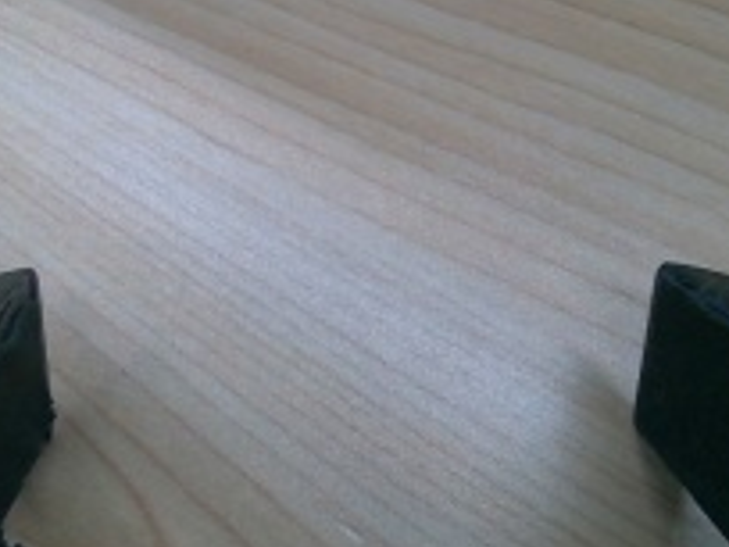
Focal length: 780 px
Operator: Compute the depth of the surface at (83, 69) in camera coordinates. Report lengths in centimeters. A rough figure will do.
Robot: 13 cm
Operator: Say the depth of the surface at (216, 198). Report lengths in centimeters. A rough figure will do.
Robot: 12 cm
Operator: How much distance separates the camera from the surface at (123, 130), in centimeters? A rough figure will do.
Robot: 12 cm
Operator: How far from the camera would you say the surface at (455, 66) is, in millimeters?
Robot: 134 mm
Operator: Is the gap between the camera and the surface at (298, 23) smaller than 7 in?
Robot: yes
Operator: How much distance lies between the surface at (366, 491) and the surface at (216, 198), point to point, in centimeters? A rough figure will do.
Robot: 5 cm
